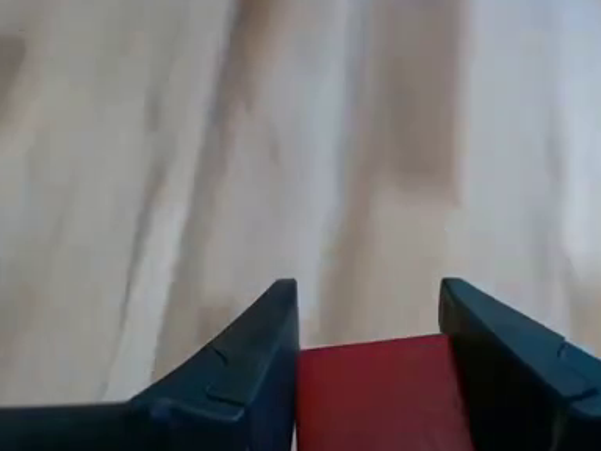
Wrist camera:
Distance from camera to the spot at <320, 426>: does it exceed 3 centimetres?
yes

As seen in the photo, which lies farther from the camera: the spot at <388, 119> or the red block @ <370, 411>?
the spot at <388, 119>

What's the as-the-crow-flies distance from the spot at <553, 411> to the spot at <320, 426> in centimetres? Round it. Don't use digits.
three centimetres

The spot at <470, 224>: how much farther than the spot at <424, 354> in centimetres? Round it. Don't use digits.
eight centimetres

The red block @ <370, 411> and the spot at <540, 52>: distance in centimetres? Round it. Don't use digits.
seventeen centimetres

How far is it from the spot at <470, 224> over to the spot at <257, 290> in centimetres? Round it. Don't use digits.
seven centimetres

